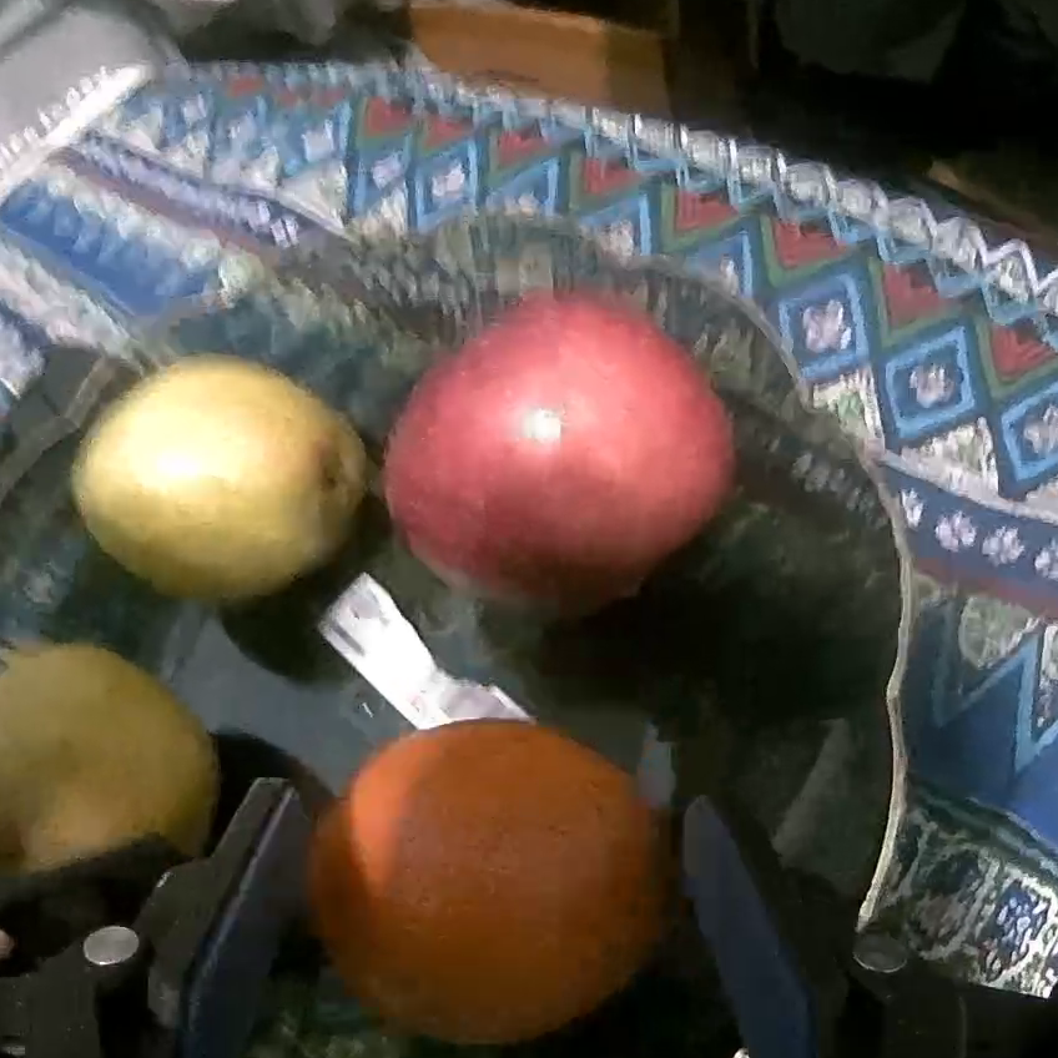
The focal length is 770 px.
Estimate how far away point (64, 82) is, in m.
0.355
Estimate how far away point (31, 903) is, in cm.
10.6
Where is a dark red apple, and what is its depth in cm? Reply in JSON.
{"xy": [557, 454], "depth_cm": 13.3}
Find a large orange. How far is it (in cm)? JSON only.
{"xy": [488, 871], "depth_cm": 9.3}
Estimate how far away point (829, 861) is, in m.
0.106
